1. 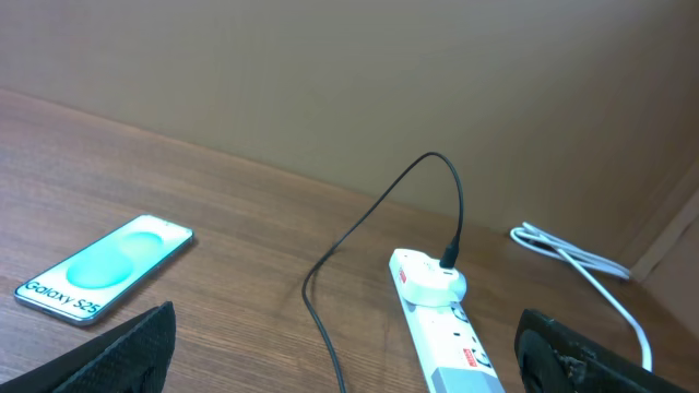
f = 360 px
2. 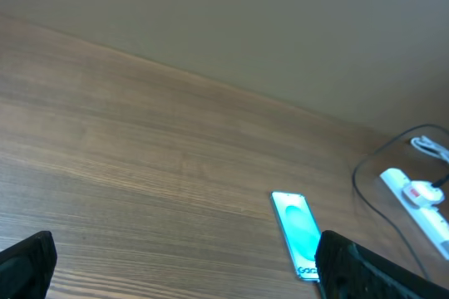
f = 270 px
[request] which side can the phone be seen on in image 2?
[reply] right
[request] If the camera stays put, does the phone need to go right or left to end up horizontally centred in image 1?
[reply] right
